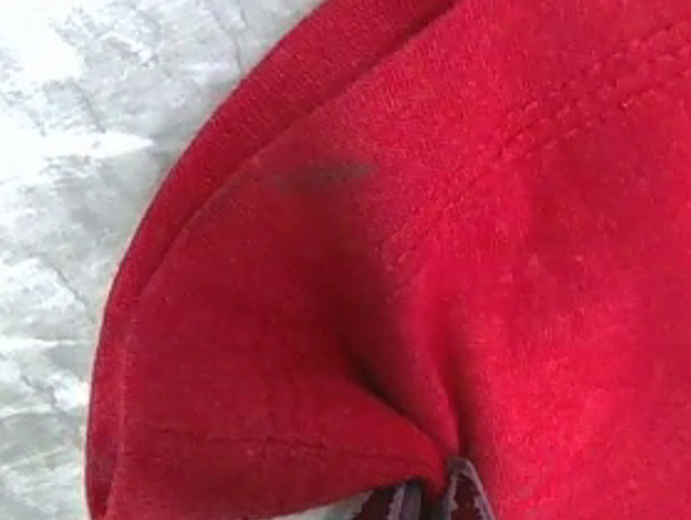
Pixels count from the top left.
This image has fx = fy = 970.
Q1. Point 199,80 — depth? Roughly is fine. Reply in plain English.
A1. Point 199,80 has a depth from the camera of 13 cm.

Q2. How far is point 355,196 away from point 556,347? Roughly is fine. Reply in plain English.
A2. In the real scene, point 355,196 and point 556,347 are separated by 4 cm, point to point.

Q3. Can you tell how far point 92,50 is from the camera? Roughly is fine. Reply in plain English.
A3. The estimated depth of point 92,50 from the camera is 13 cm.

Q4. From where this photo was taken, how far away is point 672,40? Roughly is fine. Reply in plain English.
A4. Along the camera's viewing axis, point 672,40 is 13 cm out.

